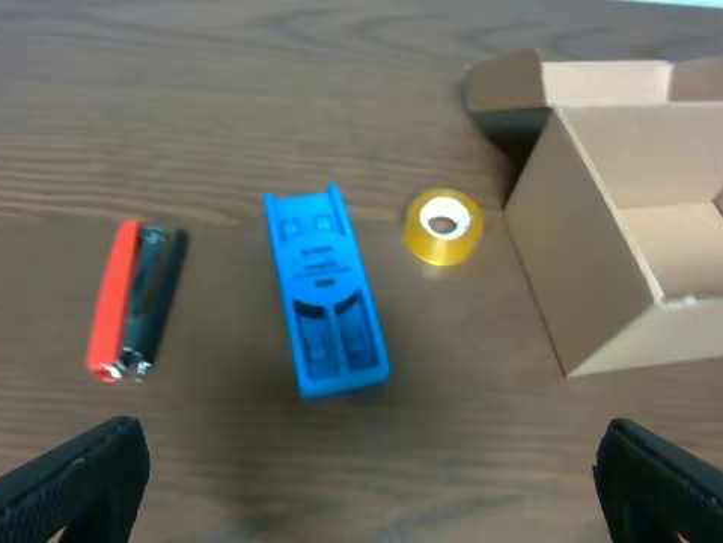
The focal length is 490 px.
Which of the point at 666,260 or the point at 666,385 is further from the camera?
the point at 666,260

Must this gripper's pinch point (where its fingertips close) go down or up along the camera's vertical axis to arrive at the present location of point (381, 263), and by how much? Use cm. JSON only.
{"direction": "up", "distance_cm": 3.9}

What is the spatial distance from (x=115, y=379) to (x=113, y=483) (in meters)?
0.217

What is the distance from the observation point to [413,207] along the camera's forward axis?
348 mm

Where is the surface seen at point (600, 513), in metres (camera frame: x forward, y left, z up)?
(0.264, -0.131, -0.133)

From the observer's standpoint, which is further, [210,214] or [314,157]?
[314,157]

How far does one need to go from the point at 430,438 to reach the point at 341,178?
0.662 feet

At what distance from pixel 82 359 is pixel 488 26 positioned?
0.485m

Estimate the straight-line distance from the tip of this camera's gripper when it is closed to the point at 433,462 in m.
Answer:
0.195

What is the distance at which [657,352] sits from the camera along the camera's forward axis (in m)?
0.288

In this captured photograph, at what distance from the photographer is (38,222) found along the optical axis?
1.095 feet

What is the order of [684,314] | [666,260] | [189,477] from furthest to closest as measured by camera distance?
[666,260], [189,477], [684,314]

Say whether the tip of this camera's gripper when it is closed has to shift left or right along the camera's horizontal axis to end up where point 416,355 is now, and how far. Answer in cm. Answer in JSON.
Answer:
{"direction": "right", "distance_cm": 3.4}

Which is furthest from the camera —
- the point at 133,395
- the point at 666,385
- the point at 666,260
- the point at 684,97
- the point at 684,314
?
the point at 684,97

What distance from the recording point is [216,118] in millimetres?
403

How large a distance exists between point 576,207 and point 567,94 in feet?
0.660

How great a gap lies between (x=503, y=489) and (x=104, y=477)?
23.6 centimetres

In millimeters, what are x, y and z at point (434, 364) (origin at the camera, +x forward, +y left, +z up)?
(303, -45, -57)

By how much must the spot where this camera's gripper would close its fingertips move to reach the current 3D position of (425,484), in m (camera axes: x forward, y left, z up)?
(0.170, -0.034, -0.082)

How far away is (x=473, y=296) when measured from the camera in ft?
1.089

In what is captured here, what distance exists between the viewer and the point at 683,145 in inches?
13.36

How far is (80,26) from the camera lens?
17.81 inches

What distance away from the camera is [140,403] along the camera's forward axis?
27.5cm

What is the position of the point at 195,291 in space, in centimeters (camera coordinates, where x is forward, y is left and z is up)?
(31.6, 10.7, -1.3)

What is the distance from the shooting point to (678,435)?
0.291 metres

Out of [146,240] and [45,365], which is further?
[146,240]

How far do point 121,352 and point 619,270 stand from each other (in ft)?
0.879
